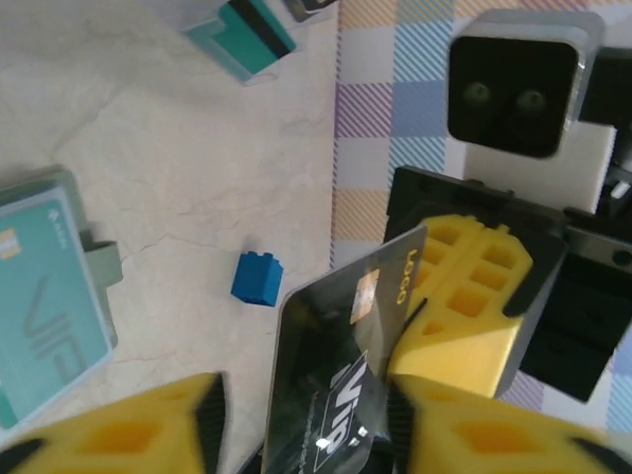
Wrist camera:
The direct distance between the card holder at [100, 284] and the dark card at [335, 389] works out to 16.2 centimetres.
From the viewpoint of this photo, the dark card at [335, 389] is 9.1 centimetres away.
The distance between the lens and the striped teal card at [250, 30] is 29.8 centimetres.
Seen from the camera, the card holder at [100, 284] lies at a depth of 20.6 centimetres.
From the viewpoint of this photo, the spot at pixel [581, 100] is 13.5 centimetres away.
The vector from the spot at pixel [581, 100] to the striped teal card at [250, 30] has a length of 23.4 centimetres.
